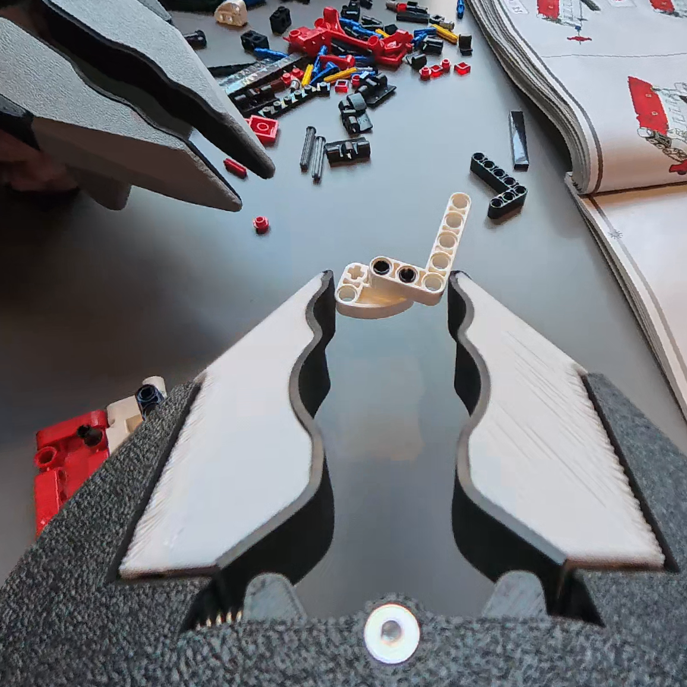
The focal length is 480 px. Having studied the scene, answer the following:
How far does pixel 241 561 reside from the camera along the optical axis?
0.216 feet

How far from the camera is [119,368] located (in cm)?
21.2

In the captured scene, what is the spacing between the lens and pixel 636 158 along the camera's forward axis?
21.2 centimetres

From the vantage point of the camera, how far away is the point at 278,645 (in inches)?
2.08

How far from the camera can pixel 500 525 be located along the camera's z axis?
6.7 cm

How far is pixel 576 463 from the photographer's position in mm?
73

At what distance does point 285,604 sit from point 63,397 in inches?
7.13

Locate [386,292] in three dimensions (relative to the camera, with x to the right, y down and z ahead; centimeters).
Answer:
(1.4, -1.6, 14.4)

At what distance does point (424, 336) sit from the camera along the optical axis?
0.670 feet

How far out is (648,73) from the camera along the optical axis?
0.814 ft

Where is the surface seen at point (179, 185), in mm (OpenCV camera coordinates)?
(-55, -55, 171)

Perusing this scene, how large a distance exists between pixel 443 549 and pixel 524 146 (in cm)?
21.3

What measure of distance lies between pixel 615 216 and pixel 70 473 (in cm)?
25.4

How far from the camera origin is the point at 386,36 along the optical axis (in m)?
0.323

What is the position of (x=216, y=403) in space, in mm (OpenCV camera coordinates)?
(-22, 11, 91)
